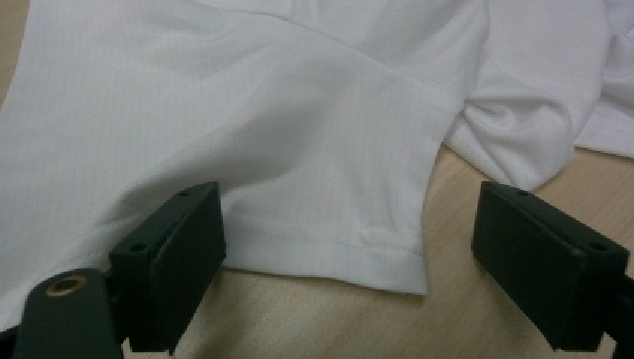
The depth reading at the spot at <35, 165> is 11.9 centimetres.
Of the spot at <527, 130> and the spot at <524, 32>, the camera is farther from the spot at <524, 32>.
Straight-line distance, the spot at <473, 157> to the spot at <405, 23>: 7.1 centimetres.
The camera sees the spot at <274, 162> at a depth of 10.3 centimetres.
